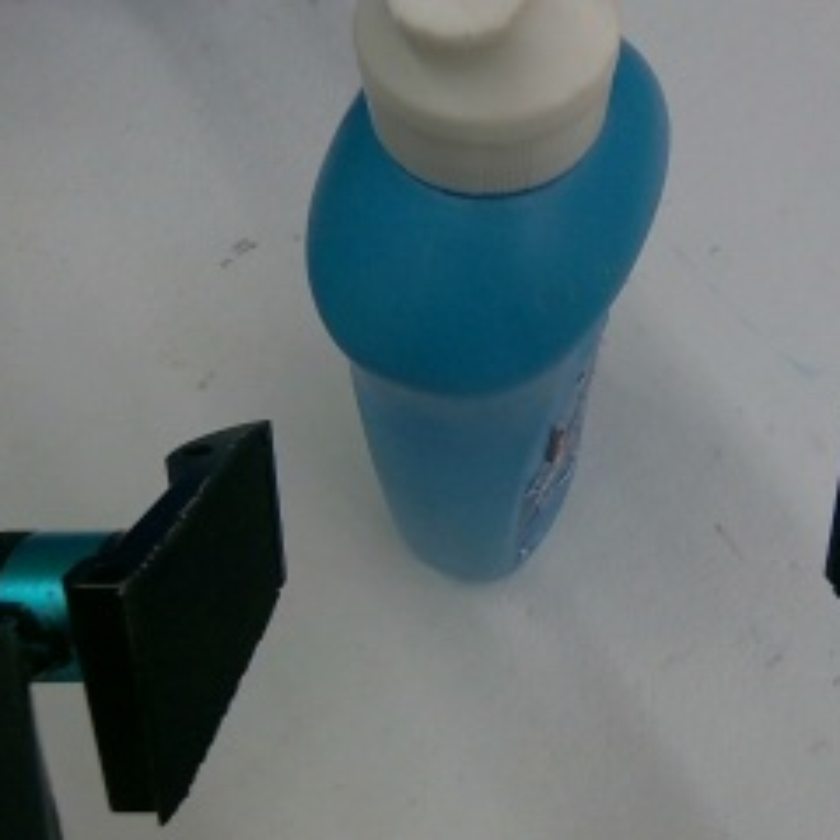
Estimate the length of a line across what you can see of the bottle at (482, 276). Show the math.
Real span ≈ 4.6 cm
Edges: (311, 237), (607, 306)
Span in pixels = √((607 - 311)² + (306 - 237)²) = 304 px
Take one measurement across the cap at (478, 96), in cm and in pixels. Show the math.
Real span ≈ 2.9 cm
Edges: (369, 96), (607, 96)
Span in pixels = 607 - 369 = 238 px
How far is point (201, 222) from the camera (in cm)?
30.8
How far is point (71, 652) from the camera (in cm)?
7.2
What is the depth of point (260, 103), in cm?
33.0
